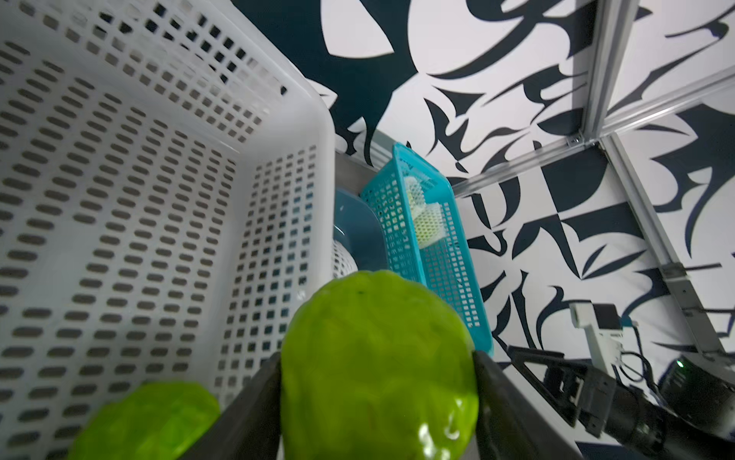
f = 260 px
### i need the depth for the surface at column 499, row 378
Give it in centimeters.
Estimated at 7.8 centimeters.

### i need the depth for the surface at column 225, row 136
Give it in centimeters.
Estimated at 26.7 centimeters.

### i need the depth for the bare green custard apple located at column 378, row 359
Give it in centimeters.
Estimated at 7.1 centimeters.

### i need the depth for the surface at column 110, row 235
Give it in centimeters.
Estimated at 18.3 centimeters.

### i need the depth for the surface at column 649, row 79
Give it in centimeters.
Estimated at 49.7 centimeters.

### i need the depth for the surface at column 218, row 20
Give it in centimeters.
Estimated at 19.7 centimeters.

